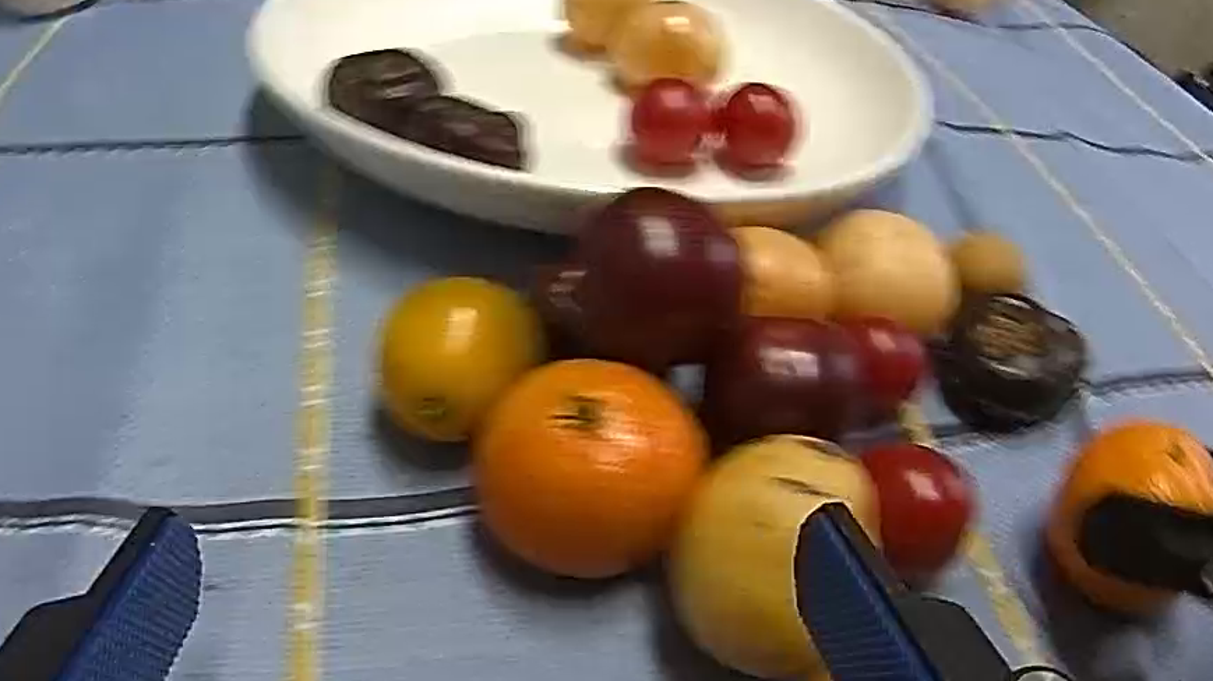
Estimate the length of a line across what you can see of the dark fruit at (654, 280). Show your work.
Real size ≈ 3.5 cm
Opposite edges: (581, 280), (741, 280)
Size in the image = 741 − 581 = 160 px
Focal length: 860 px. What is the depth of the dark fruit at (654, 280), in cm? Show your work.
Distance from the camera = focal length × real size / size in the image = 860 × 3.5 / 160 = 18.8 cm
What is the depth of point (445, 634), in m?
0.162
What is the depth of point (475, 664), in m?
0.157
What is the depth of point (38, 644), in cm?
7.9
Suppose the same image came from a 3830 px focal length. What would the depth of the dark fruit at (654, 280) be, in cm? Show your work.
Distance from the camera = focal length × real size / size in the image = 3830 × 3.5 / 160 = 83.8 cm
